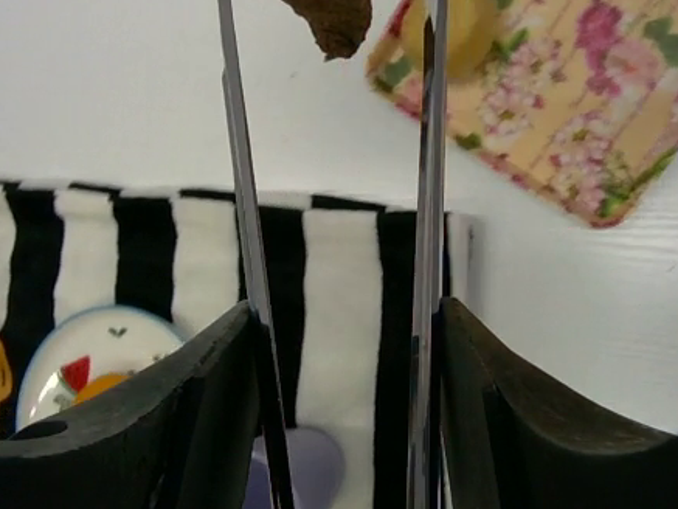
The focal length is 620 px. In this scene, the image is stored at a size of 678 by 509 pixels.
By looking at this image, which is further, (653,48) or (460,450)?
(653,48)

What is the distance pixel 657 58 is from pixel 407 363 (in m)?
0.261

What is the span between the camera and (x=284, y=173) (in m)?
0.476

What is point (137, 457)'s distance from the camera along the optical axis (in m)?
0.070

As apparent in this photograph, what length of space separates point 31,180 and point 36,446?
56.6cm

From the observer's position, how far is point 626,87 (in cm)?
38.2

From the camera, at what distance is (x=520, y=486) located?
2.62 inches

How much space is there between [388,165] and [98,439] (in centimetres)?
39.1

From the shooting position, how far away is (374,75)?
43.9 centimetres

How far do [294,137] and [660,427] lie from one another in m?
0.325

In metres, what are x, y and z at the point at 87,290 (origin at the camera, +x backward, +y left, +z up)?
(-0.540, 0.216, -0.031)

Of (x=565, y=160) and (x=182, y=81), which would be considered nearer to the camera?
(x=565, y=160)

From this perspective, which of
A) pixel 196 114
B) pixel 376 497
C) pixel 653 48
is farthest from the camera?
pixel 196 114

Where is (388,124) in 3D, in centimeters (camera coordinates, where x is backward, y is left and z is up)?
(-44.5, -3.7, 9.5)

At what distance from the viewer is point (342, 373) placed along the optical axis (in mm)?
451

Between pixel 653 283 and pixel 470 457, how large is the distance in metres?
0.334

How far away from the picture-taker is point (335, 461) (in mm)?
438

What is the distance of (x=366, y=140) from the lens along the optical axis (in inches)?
17.78

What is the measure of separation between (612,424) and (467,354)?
33 mm

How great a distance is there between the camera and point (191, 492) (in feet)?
0.294

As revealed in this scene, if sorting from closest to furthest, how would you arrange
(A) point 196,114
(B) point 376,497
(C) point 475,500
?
(C) point 475,500, (B) point 376,497, (A) point 196,114

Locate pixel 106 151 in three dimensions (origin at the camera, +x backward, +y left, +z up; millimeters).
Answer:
(-540, 202, 90)

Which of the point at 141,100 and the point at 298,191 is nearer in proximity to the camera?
the point at 298,191
